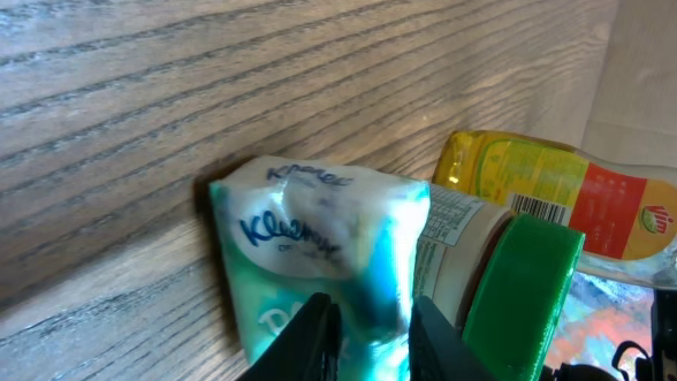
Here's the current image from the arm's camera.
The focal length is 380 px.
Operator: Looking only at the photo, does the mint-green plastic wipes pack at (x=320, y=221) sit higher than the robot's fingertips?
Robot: Yes.
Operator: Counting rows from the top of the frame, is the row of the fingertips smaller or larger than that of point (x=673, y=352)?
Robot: Smaller.
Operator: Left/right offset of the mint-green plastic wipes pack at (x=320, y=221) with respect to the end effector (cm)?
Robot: 1.1 cm left.
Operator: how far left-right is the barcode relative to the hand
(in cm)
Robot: 8.2 cm right.
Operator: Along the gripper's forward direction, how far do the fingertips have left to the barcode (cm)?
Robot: ~10.2 cm.
